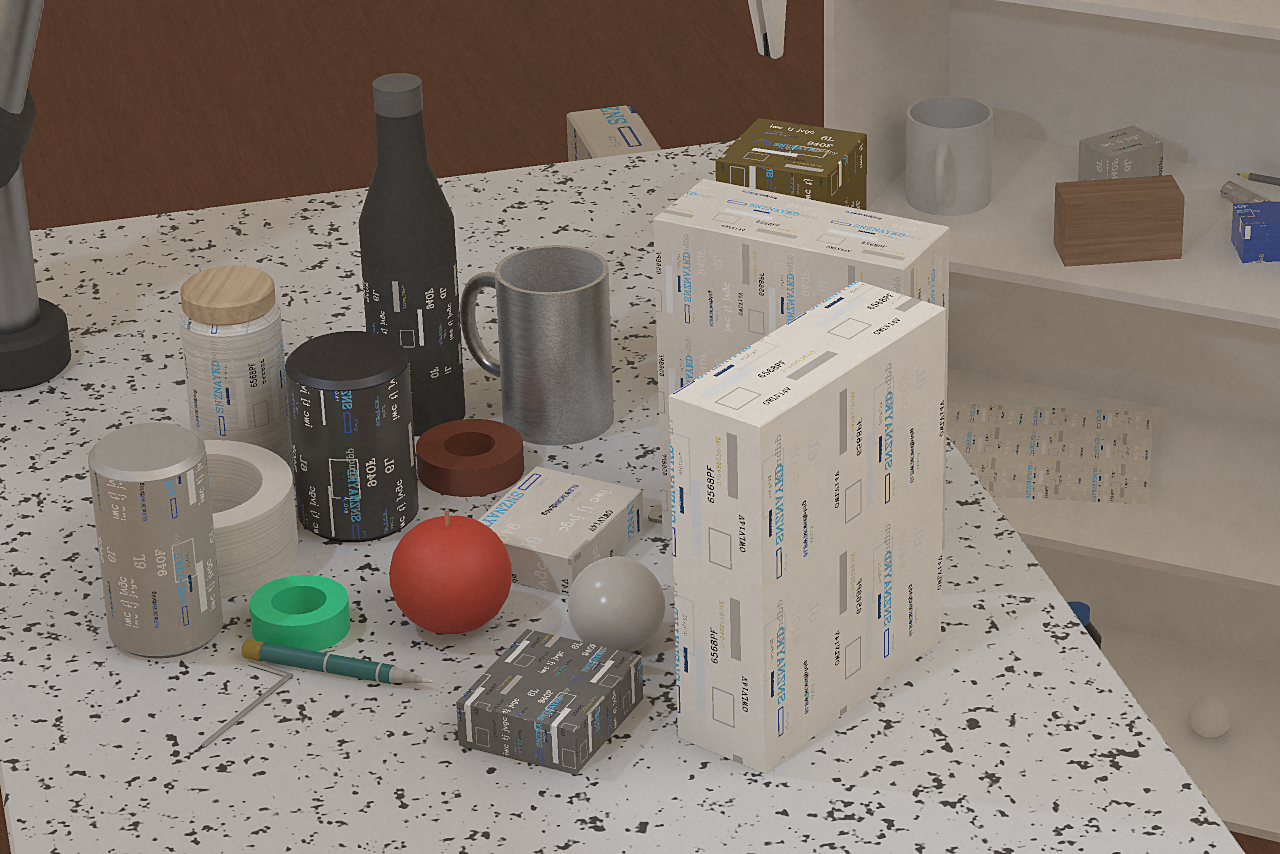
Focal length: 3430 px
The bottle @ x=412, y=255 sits 2.1 metres from the camera.
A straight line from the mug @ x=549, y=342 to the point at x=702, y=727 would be 0.4 metres long.
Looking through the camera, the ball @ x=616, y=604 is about 1.9 metres away.
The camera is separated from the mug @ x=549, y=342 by 2.1 metres.
